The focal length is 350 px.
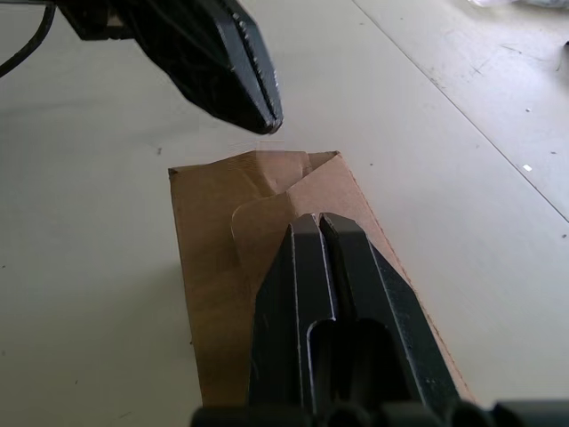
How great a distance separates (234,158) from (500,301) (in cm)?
14.5

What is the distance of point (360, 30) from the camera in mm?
313

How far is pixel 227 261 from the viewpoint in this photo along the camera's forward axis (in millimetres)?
106

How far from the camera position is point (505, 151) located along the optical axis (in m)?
0.234

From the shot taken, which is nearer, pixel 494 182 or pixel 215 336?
pixel 215 336

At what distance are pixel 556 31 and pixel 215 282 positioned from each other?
1.418 feet

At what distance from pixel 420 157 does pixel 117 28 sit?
0.181 meters

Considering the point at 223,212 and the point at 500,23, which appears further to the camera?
the point at 500,23

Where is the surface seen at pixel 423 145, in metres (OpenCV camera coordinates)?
(0.094, -0.045, 0.231)

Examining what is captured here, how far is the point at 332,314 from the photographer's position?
6.1 centimetres

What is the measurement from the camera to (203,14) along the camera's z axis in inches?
3.81

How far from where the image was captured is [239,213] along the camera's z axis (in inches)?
4.32

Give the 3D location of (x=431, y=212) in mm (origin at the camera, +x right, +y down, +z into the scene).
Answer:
(84, -1, 197)

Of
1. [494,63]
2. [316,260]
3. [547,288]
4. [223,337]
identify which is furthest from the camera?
[494,63]

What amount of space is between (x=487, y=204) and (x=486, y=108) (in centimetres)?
10.2

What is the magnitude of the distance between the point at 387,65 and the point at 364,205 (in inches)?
8.39

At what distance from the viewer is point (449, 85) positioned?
27.7 centimetres

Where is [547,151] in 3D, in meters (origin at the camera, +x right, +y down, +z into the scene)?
(0.187, -0.044, 0.242)

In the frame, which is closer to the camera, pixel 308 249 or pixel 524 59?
pixel 308 249

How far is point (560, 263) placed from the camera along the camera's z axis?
0.183m

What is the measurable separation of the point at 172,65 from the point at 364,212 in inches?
3.08

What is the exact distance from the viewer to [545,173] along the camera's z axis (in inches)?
8.98

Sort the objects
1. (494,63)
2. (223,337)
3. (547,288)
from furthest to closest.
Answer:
(494,63) > (547,288) > (223,337)
